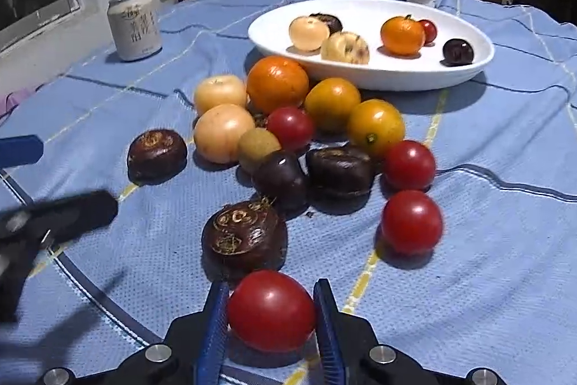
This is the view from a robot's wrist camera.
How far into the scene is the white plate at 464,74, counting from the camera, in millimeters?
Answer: It's about 230 mm away.
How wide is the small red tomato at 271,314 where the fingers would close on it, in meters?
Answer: It measures about 0.030 m.
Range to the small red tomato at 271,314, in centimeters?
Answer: The depth is 10.6 cm.
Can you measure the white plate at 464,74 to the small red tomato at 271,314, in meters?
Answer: I get 0.241 m.
